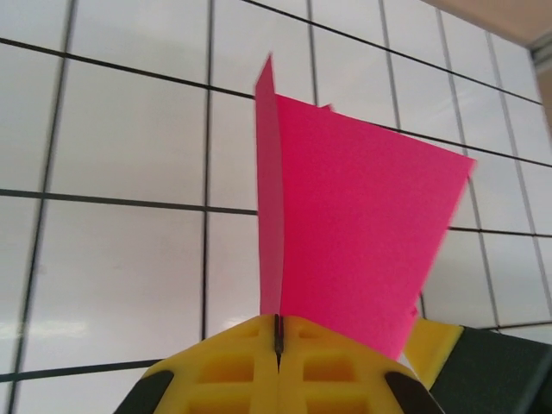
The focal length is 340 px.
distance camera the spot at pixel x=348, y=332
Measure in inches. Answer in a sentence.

From where the picture was taken, the spot at pixel x=348, y=332 is about 4.4 in away.

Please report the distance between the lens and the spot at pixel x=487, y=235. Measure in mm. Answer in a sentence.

The depth of the spot at pixel x=487, y=235 is 372 mm.

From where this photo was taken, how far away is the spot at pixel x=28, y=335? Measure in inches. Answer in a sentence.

From the viewpoint of this photo, the spot at pixel x=28, y=335 is 7.3 in away.

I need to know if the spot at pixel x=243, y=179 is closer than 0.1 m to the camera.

nope

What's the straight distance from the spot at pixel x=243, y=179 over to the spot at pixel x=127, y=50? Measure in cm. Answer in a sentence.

The real-world distance between the spot at pixel x=243, y=179 and the spot at pixel x=127, y=50 is approximately 12.7 cm.

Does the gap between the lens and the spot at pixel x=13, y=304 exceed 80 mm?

yep

